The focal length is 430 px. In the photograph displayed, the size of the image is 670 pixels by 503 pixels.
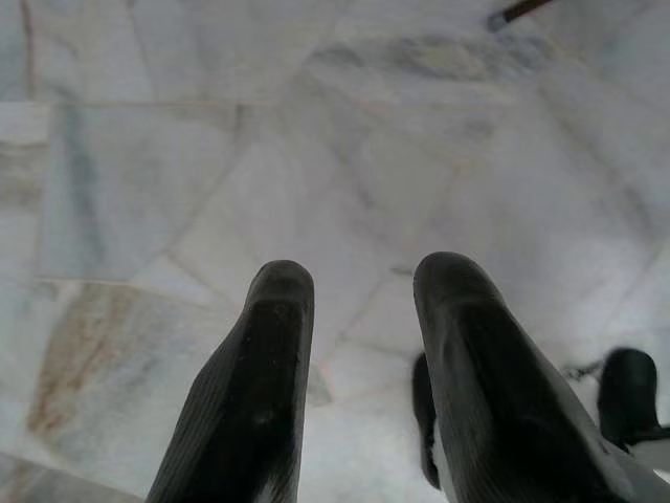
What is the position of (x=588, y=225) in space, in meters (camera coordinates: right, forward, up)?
(0.382, 0.658, 0.036)

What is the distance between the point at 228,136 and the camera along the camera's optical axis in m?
0.743

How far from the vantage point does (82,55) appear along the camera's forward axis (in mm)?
838

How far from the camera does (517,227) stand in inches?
26.26

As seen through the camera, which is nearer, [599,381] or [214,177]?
[599,381]

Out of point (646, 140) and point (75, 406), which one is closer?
point (646, 140)

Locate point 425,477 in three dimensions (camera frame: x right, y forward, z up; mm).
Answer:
(131, 648, -343)

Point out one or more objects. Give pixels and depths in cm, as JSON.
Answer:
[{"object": "pale marble-tiled floor", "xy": [209, 157], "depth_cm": 74.3}]

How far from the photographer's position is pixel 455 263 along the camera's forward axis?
0.316ft

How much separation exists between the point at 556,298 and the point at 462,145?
276 mm

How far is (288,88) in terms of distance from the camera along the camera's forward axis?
737mm

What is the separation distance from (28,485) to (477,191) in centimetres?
88.7

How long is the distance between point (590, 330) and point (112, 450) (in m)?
0.783

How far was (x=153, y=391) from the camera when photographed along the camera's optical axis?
711 millimetres

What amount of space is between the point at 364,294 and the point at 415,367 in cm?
13.4

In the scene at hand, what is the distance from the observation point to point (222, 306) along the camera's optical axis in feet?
2.325

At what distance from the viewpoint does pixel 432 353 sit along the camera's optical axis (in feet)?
0.310

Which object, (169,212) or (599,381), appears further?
(169,212)
